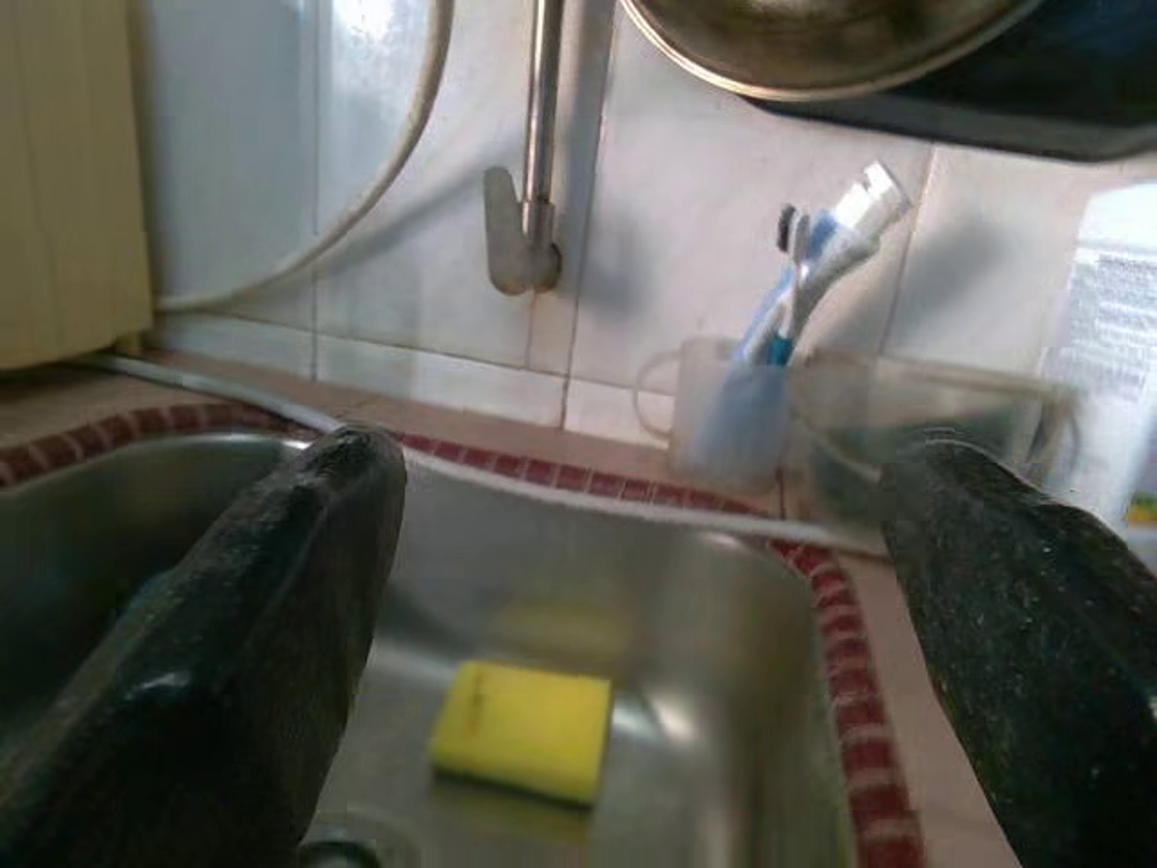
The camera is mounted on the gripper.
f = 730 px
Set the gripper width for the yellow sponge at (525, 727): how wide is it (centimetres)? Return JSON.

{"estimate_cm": 9.7}

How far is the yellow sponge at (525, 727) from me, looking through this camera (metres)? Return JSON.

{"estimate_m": 0.412}

